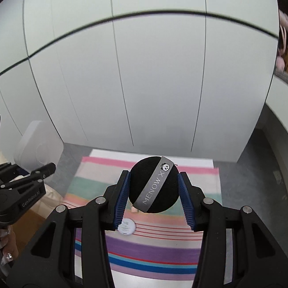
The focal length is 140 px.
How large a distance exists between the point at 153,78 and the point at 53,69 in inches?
30.15

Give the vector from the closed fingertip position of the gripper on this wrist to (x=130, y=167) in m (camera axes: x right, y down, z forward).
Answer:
(-0.060, 0.060, 0.396)

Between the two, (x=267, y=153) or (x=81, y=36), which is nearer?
(x=81, y=36)

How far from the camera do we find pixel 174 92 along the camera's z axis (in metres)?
0.714

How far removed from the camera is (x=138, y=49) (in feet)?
1.895

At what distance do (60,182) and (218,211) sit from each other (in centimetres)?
126.5

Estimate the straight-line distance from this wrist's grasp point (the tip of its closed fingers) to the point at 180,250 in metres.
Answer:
0.330

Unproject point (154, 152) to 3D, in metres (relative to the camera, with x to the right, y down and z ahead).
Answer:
(0.088, 0.067, 1.104)

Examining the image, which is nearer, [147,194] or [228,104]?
[147,194]

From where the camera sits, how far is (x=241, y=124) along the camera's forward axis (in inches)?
28.26

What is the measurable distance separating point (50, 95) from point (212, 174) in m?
1.290

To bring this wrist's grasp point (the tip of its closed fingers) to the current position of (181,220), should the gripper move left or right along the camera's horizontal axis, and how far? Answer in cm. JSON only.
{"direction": "right", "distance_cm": 10.2}

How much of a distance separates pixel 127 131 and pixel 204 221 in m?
0.977

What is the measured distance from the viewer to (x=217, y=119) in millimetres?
758

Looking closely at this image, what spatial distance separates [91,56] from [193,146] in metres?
0.921

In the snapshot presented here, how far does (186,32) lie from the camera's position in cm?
45.9

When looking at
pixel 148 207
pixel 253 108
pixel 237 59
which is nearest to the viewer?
pixel 148 207

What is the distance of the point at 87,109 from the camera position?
949 mm

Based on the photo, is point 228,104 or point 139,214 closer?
point 139,214

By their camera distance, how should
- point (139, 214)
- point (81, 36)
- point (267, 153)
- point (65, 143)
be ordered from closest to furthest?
1. point (139, 214)
2. point (81, 36)
3. point (267, 153)
4. point (65, 143)

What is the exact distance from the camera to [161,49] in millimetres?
555

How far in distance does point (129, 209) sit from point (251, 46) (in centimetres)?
90.5

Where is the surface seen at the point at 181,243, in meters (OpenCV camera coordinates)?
(0.104, 0.290, 0.307)

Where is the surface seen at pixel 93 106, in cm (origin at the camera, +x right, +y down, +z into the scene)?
(-37.2, -27.0, 91.8)

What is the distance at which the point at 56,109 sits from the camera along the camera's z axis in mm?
1037

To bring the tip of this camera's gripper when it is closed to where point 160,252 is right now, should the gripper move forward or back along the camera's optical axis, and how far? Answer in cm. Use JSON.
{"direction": "forward", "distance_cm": 16.8}

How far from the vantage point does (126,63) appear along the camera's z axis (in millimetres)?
652
